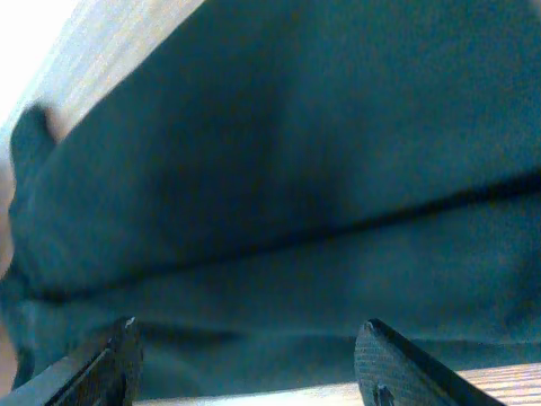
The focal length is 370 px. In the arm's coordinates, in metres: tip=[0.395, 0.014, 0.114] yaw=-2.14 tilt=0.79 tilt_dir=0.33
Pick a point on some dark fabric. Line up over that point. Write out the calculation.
Dark fabric: at (335, 170)
Spot straight below the gripper: (390, 276)
Gap right in the picture ~ -0.033 m
Gap up in the picture ~ 0.056 m
Picture right, in the arm's axes = (cos(yaw), sin(yaw)) = (cos(-2.14), sin(-2.14)) = (-0.539, -0.842)
Picture up, in the arm's axes = (-sin(yaw), cos(yaw)) = (0.842, -0.539)
Move = gap right * picture right + gap up * picture up = -0.033 * (-0.539, -0.842) + 0.056 * (0.842, -0.539) = (0.065, -0.002) m
New position = tip + move = (0.395, 0.014) + (0.065, -0.002) = (0.460, 0.012) m
Distance to move = sqrt(0.065**2 + (-0.002)**2) = 0.065 m
Lined up already (within 0.02 m)? 0.065 >= 0.02, so no
